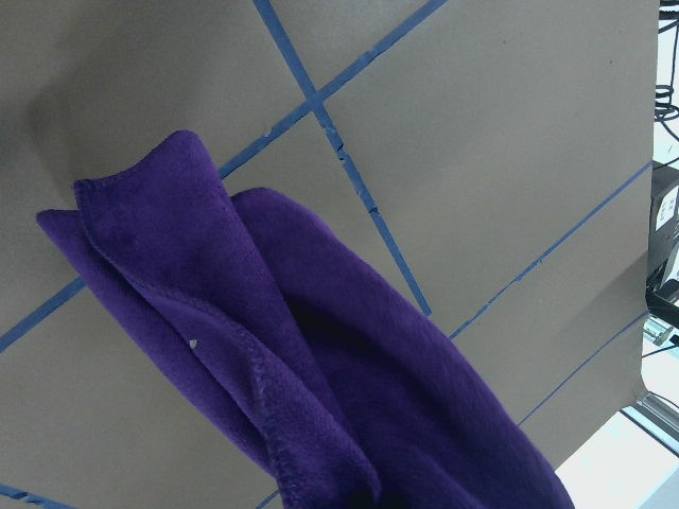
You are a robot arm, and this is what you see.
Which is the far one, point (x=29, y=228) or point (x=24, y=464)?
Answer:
point (x=24, y=464)
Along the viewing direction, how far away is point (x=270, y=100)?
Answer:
36.4 centimeters
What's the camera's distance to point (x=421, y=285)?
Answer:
57.3 centimeters
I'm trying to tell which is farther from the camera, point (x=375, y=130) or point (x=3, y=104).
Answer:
point (x=375, y=130)
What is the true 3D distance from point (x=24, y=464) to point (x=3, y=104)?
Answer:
29.9 centimeters
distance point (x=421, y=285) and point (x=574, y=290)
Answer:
34.9 centimeters
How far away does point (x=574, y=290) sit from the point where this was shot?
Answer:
78.3 centimeters
